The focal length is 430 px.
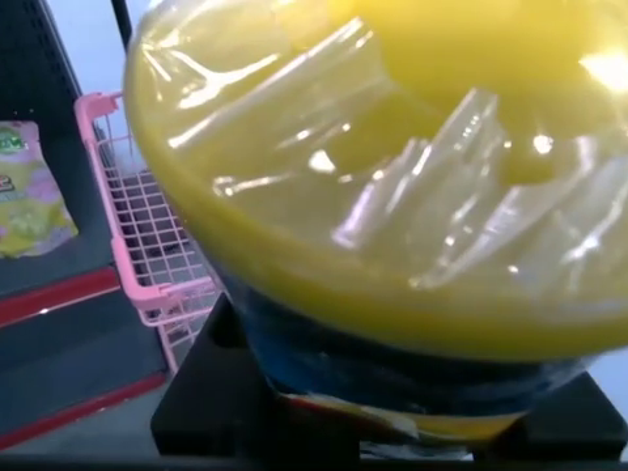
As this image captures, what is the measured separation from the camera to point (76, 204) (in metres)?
0.700

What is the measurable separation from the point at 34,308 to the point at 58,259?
0.075 metres

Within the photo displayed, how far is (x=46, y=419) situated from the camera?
2.962ft

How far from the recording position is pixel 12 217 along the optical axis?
0.598 meters

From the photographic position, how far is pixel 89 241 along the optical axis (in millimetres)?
676

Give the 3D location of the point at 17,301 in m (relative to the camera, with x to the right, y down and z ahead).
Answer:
(-0.422, 0.095, 0.630)

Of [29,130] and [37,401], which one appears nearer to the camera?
[29,130]

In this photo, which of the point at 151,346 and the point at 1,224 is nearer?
the point at 1,224

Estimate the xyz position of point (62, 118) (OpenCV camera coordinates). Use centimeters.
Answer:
(-42.2, -19.6, 73.8)

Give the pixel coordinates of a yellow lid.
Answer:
(436,170)

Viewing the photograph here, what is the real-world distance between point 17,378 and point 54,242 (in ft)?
1.503

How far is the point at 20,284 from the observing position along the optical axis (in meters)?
0.634

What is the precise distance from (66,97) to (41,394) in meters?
0.615

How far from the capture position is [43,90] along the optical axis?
68.7 centimetres

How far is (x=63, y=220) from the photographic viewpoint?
0.644 m

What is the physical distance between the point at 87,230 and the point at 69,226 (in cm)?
2.6

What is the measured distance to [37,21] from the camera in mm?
612
